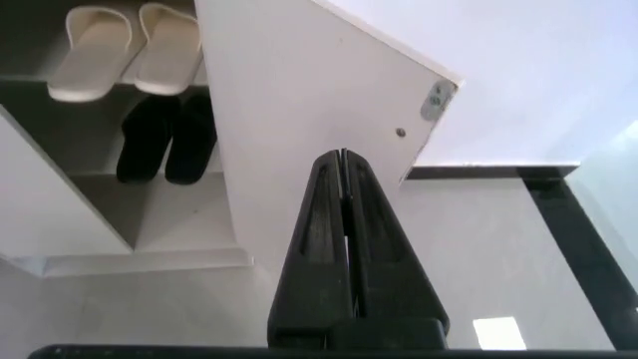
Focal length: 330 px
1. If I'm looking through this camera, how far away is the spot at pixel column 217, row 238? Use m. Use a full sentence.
In this image, the depth of the spot at pixel column 217, row 238 is roughly 0.851 m.
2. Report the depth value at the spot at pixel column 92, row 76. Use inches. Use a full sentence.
In camera coordinates, the spot at pixel column 92, row 76 has a depth of 17.0 in.
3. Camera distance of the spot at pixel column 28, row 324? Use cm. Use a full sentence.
The range from the camera to the spot at pixel column 28, row 324 is 82.5 cm.
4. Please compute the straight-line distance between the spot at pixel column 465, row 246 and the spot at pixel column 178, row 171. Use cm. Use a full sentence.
The Euclidean distance from the spot at pixel column 465, row 246 to the spot at pixel column 178, row 171 measures 88.9 cm.
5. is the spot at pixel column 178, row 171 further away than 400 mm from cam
Yep
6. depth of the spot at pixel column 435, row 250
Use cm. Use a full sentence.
The depth of the spot at pixel column 435, row 250 is 103.5 cm.
